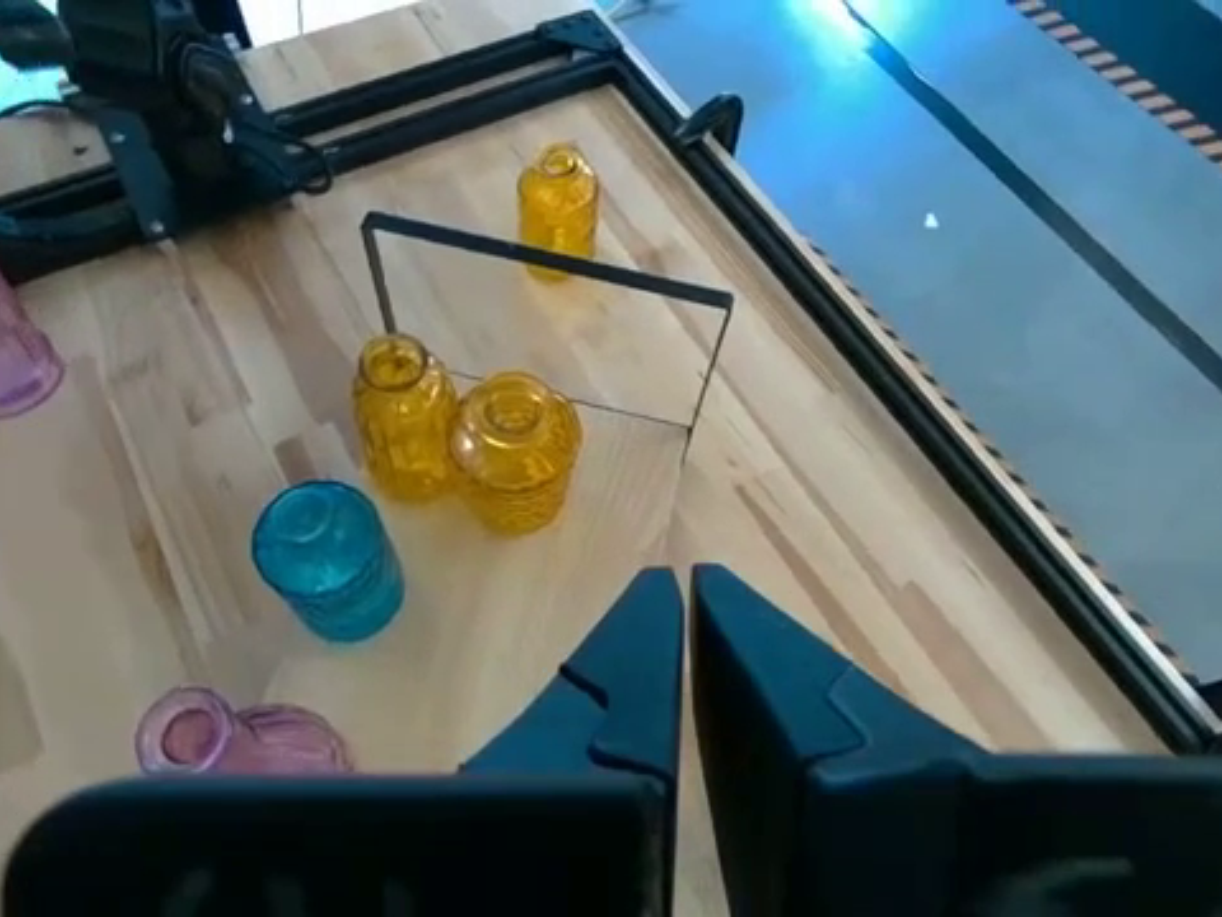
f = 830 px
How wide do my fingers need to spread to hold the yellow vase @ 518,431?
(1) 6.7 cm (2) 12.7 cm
(1) 6.7 cm
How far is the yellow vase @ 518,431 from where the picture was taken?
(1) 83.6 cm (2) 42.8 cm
(2) 42.8 cm
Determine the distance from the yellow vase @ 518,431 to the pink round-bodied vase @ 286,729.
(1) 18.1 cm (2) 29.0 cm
(1) 18.1 cm
